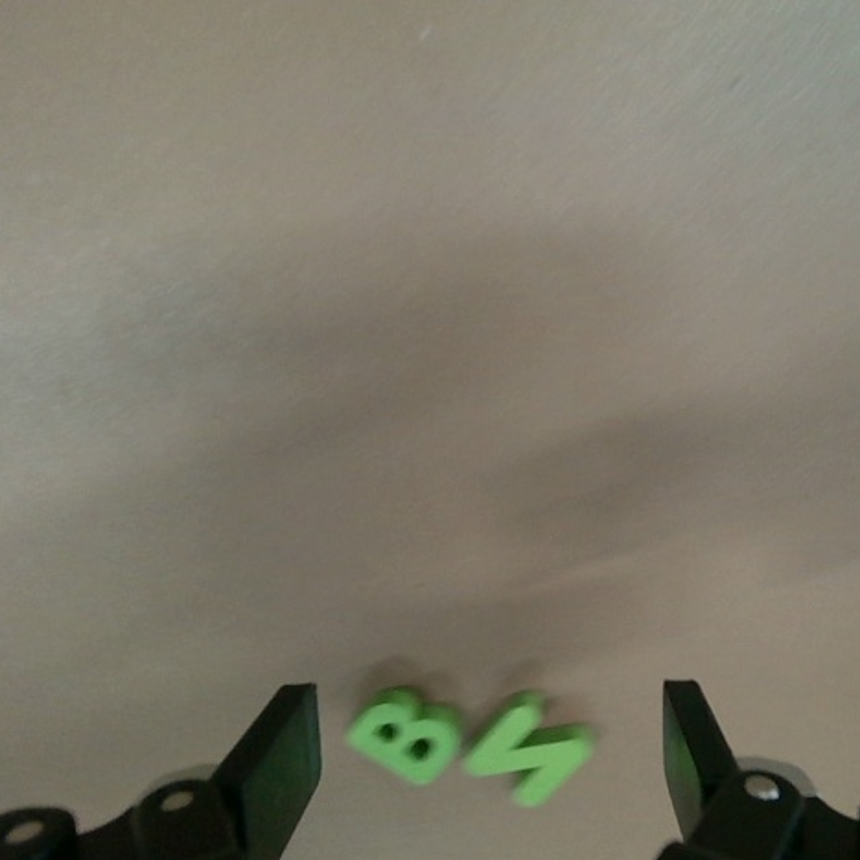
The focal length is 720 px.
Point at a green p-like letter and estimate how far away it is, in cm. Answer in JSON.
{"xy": [411, 737], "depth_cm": 22.3}
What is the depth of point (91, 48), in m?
0.169
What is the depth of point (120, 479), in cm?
20.4
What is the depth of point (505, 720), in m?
0.220
